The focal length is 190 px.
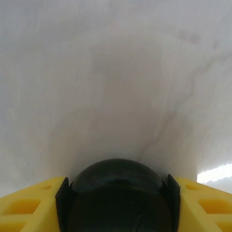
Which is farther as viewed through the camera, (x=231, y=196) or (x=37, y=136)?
(x=37, y=136)

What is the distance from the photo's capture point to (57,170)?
0.310 feet

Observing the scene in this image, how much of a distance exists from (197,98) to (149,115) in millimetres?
22

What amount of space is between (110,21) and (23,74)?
4.4 cm

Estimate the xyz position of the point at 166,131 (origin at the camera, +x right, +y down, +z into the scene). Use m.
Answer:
(0.023, 0.007, 0.087)

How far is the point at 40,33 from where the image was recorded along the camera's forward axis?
7.8 centimetres

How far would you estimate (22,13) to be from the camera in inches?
2.99

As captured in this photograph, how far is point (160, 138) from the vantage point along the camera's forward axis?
0.088 meters

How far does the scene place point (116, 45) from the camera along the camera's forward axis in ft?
0.255

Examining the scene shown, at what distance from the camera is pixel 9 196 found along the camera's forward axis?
0.070 metres

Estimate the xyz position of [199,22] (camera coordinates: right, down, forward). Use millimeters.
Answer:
(33, -37, 74)

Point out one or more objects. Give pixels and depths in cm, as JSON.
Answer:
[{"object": "black case", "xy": [119, 193], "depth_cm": 6.8}]

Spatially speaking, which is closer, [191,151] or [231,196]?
[231,196]

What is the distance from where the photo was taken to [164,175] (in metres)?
0.093

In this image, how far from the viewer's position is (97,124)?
8.7 centimetres

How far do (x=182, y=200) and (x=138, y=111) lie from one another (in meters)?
0.039

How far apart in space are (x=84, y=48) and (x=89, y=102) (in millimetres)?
23
